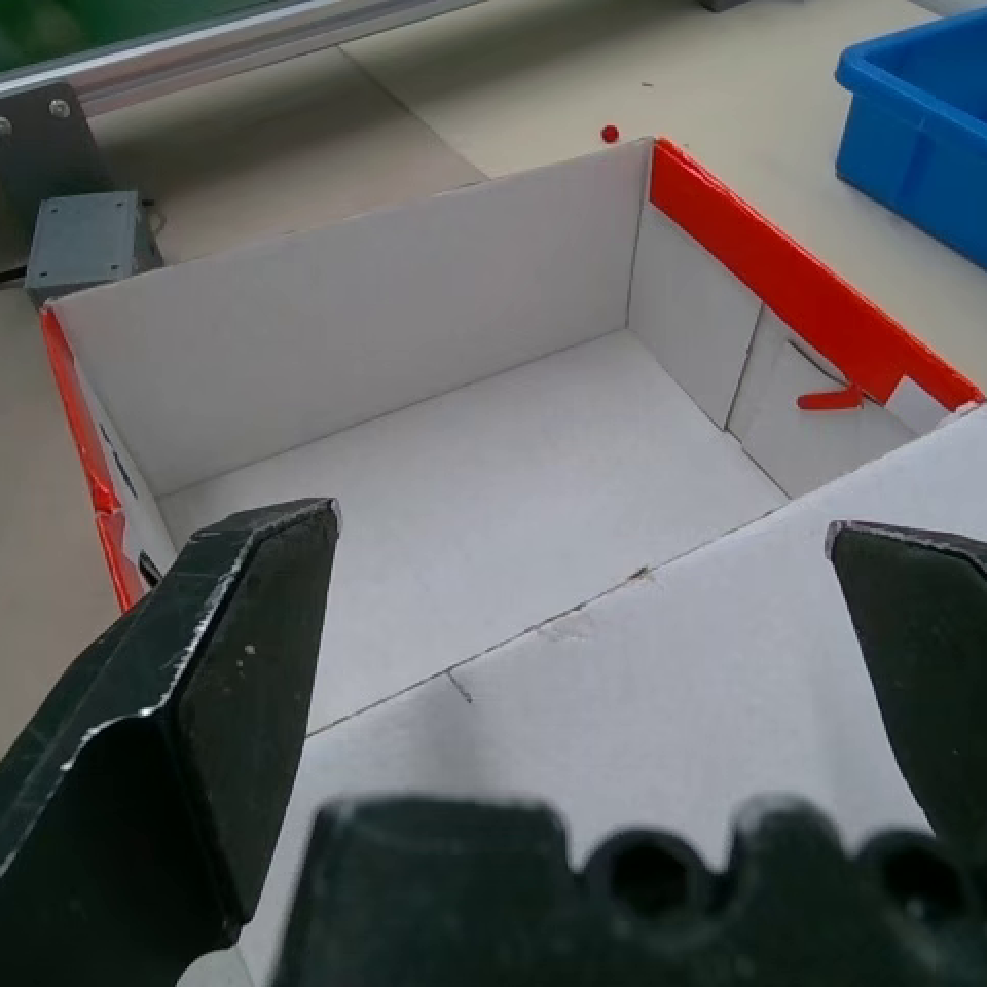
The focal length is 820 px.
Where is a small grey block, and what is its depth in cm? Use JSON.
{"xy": [91, 235], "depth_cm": 31.0}
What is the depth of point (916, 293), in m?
0.364
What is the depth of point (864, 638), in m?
0.097
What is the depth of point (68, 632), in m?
0.242
